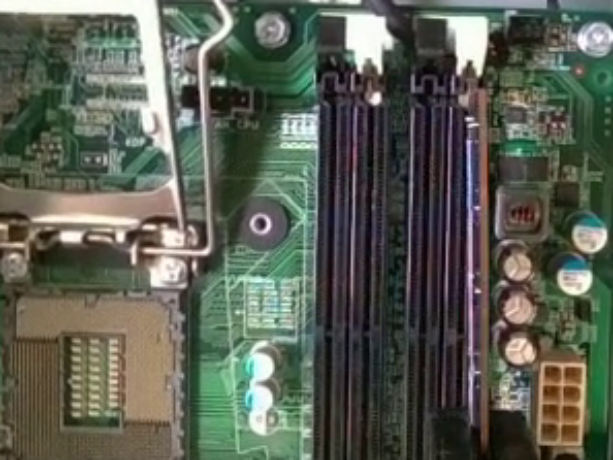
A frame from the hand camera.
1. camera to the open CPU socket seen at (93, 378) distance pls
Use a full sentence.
The open CPU socket seen at (93, 378) has a depth from the camera of 19.6 centimetres.
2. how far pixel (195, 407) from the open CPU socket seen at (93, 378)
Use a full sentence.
The distance separating pixel (195, 407) and the open CPU socket seen at (93, 378) is roughly 2.4 centimetres.
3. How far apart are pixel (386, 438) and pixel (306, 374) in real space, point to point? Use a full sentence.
Measured point to point, pixel (386, 438) and pixel (306, 374) are 2.3 centimetres apart.
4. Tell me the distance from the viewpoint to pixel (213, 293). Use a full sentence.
The distance between the lens and pixel (213, 293) is 19.1 centimetres.
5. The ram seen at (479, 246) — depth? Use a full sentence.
The ram seen at (479, 246) lies at roughly 17.1 centimetres from the camera.
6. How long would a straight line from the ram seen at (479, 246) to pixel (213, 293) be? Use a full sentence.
The direct distance between the ram seen at (479, 246) and pixel (213, 293) works out to 6.2 centimetres.
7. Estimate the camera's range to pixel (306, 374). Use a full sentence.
The range from the camera to pixel (306, 374) is 19.0 centimetres.
